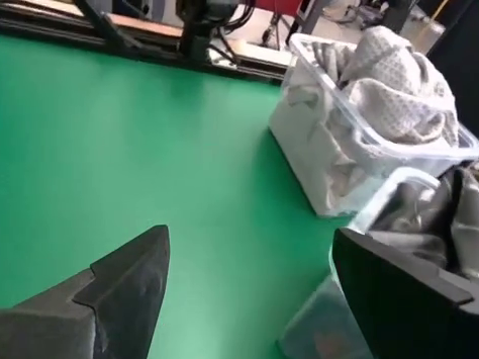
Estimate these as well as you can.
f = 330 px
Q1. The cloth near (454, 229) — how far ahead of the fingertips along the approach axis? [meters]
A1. Around 0.117 m

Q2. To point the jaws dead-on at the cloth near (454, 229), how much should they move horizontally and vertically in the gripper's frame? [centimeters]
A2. Right 16.0 cm, down 6.1 cm

